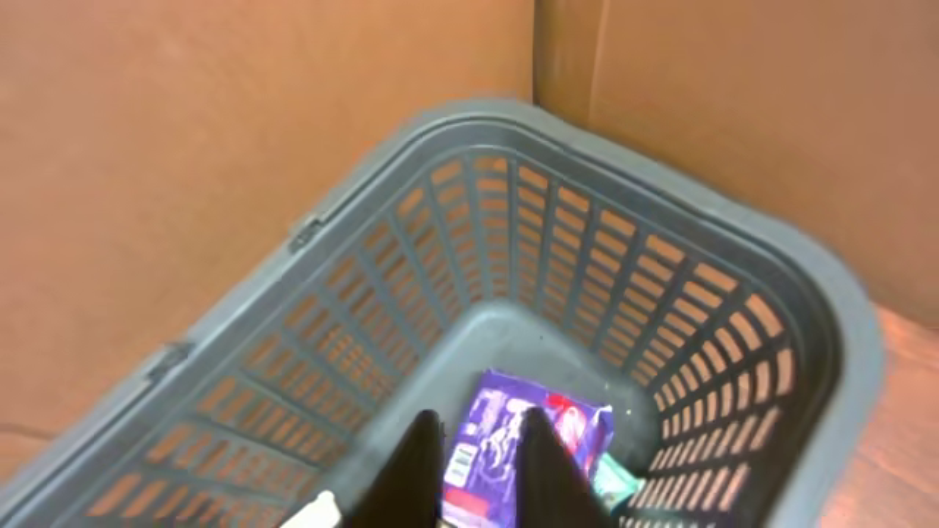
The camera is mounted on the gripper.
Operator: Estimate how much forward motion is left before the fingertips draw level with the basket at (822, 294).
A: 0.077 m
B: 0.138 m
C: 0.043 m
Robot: B
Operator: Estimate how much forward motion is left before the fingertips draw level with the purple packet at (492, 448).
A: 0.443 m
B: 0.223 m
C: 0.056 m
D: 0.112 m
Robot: B
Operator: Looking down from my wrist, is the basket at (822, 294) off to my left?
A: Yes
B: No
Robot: B
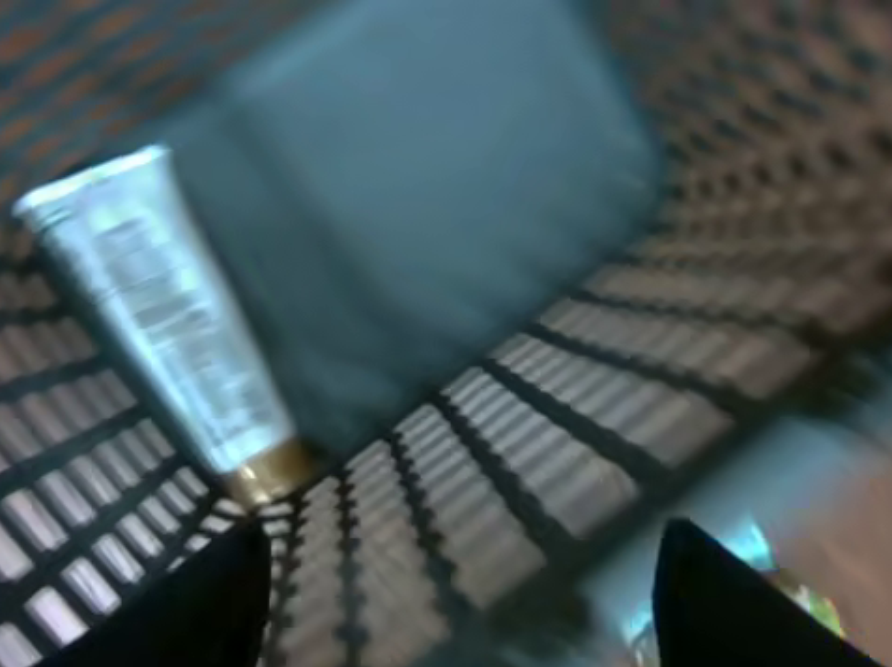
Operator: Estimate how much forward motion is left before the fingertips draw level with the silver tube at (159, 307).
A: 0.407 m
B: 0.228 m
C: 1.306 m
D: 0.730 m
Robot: B
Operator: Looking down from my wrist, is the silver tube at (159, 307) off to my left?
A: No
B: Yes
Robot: B
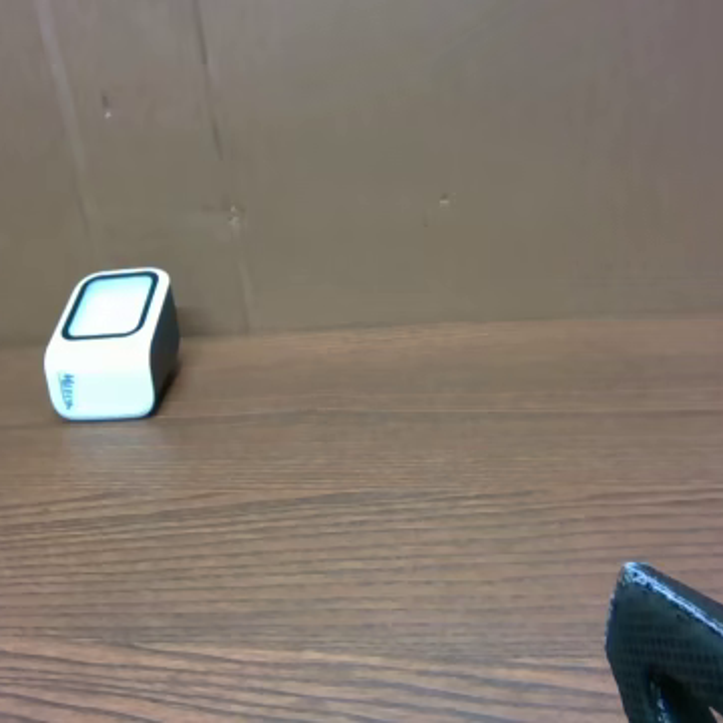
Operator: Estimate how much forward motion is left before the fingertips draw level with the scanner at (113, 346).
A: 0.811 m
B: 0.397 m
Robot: B
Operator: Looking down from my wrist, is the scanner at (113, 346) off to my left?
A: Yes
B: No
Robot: A
